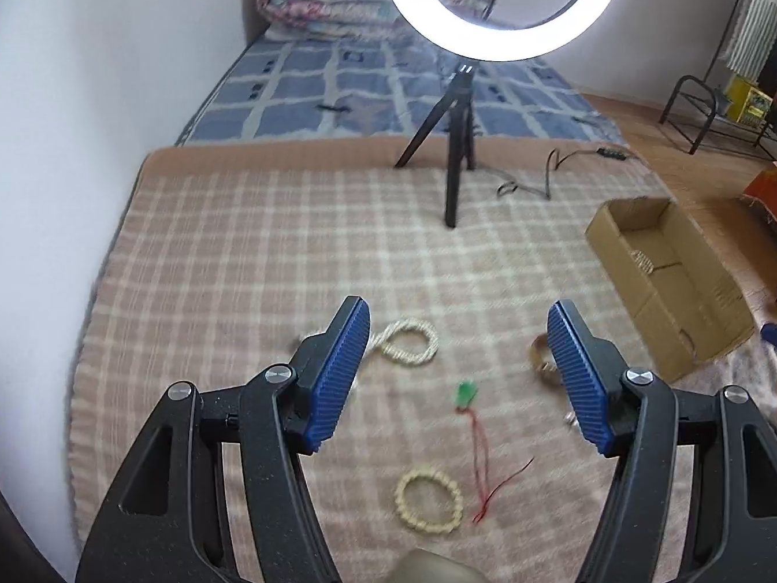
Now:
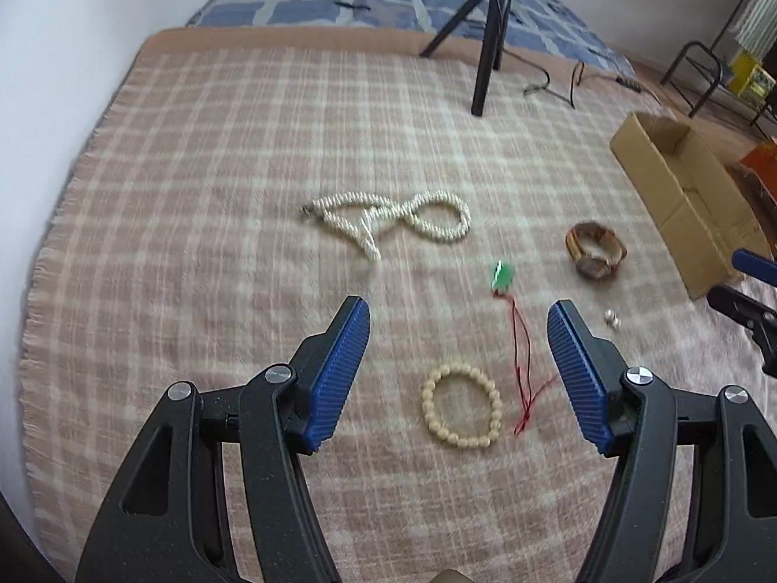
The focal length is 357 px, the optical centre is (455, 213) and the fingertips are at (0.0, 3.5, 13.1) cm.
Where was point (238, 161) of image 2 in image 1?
[235, 296]
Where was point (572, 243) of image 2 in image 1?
[534, 354]
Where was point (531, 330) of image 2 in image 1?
[490, 438]
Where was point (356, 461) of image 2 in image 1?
[344, 541]
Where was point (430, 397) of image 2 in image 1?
[401, 495]
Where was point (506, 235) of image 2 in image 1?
[470, 354]
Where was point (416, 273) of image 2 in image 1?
[390, 394]
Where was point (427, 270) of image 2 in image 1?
[399, 392]
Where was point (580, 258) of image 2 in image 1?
[541, 369]
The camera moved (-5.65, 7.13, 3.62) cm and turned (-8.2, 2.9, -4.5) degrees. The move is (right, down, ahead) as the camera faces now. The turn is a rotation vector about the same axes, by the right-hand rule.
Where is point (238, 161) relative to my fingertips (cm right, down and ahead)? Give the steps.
Same point in image 1: (235, 296)
Lens distortion: too large to triangulate
Depth by eye ≈ 27.9 cm
Right of the camera ≈ -19.8 cm
Down from the camera ≈ -4.7 cm
From the fingertips = (right, down, depth) − fingertips = (-19.8, -4.7, 27.9) − (0.0, 3.5, 13.1) = (-19.8, -8.2, 14.8) cm
Would closing now pinch that exact spot? no
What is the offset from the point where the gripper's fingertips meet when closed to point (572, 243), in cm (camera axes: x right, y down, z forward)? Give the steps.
Same point in image 1: (534, 354)
Lens distortion: small
Corrected for the turn = (534, 354) rotated by (8.2, -2.9, 4.5) degrees = (503, 301)
Disparity in x = 503 − 572 = -69 px
Pixels from centre = 503 − 455 = 48 px
Depth = (focal length × move right − pixels from centre × move ahead) / disparity = (357 × (-5.65) − 48 × 3.62) / (-69) = (-2017.05 − 173.76) / (-69) = -2190.81 / (-69) = 31.8 cm
Right of the camera ≈ 10.8 cm
Down from the camera ≈ 2.8 cm
From the fingertips = (right, down, depth) − fingertips = (10.8, 2.8, 31.8) − (0.0, 3.5, 13.1) = (10.8, -0.7, 18.7) cm
Would closing now pinch that exact spot? no
